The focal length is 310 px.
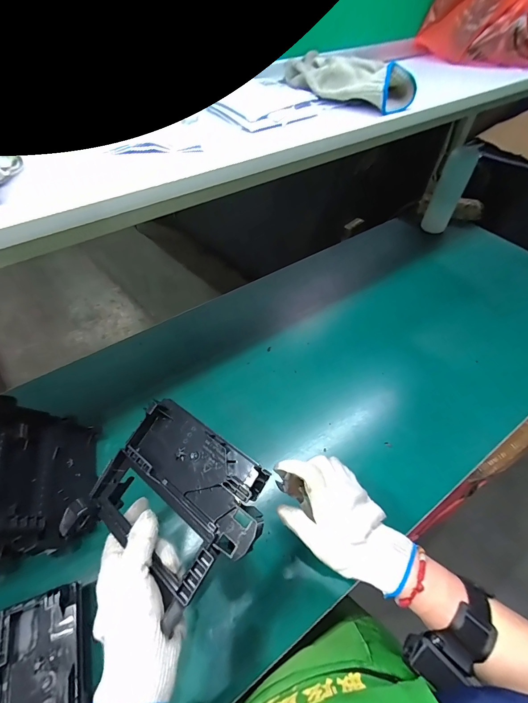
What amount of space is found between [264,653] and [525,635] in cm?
27.9

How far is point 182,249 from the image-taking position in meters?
2.147

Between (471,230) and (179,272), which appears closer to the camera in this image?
(471,230)

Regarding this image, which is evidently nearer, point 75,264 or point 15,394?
point 15,394

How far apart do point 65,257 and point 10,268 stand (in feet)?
1.017

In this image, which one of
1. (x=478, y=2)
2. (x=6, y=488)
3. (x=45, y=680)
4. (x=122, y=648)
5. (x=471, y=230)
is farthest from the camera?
(x=471, y=230)

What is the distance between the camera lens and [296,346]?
67.1 cm

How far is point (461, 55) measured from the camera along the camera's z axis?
53.4 centimetres

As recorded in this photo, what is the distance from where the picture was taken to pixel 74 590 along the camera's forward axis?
39.0cm

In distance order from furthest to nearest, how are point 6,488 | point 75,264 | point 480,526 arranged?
point 75,264, point 480,526, point 6,488

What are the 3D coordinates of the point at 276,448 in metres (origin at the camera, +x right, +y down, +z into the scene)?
(0.022, 0.170, 0.546)

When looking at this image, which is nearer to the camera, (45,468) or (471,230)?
(45,468)

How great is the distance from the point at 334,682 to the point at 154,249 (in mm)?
2255

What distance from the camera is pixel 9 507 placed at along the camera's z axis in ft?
1.279

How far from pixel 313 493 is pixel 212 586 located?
20.5 centimetres

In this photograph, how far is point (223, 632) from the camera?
39.3cm

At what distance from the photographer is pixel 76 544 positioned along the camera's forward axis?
1.480 feet

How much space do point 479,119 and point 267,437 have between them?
3.338 feet

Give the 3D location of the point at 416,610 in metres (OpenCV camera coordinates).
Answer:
(0.156, 0.265, 0.320)

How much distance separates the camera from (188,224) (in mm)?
1972

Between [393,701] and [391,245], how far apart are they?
87.7cm

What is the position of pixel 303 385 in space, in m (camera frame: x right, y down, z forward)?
(0.076, 0.066, 0.614)

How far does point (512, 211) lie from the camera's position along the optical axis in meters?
1.056
